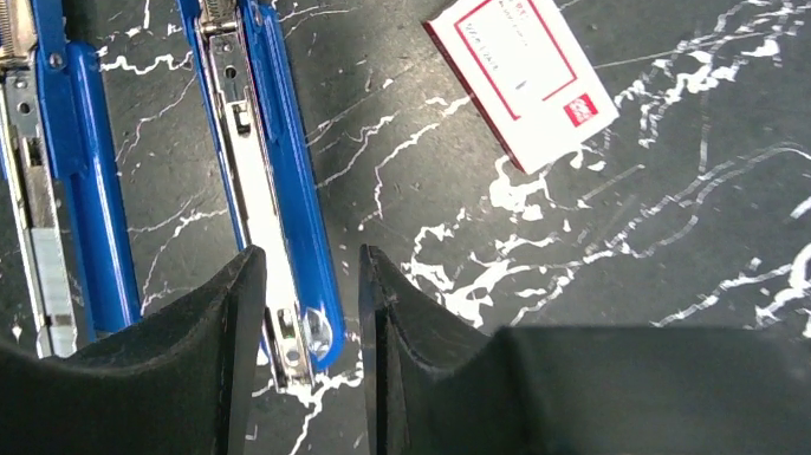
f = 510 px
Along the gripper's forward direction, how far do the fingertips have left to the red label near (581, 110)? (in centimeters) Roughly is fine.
Approximately 6 cm.
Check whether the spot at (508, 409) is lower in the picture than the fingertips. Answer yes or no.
Yes.
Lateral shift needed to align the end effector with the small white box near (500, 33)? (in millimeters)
Right 66 mm.
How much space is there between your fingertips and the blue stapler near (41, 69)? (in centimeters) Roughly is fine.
Approximately 11 cm.
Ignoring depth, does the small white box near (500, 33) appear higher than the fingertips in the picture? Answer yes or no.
Yes.
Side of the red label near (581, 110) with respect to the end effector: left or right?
Right.
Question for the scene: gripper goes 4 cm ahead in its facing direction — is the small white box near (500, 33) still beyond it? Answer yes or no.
Yes.
